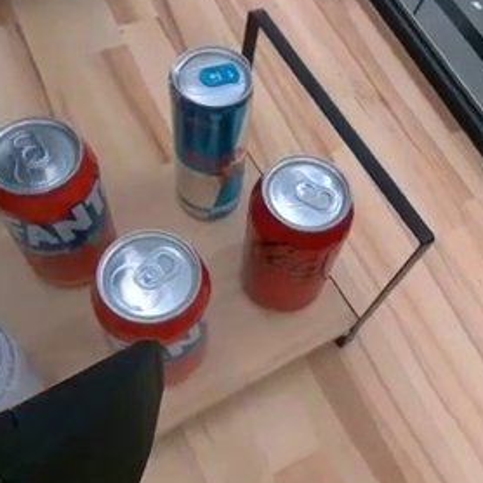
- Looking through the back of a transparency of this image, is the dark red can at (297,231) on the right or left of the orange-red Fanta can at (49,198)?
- left
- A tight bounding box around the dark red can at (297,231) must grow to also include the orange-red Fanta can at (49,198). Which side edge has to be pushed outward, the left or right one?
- left
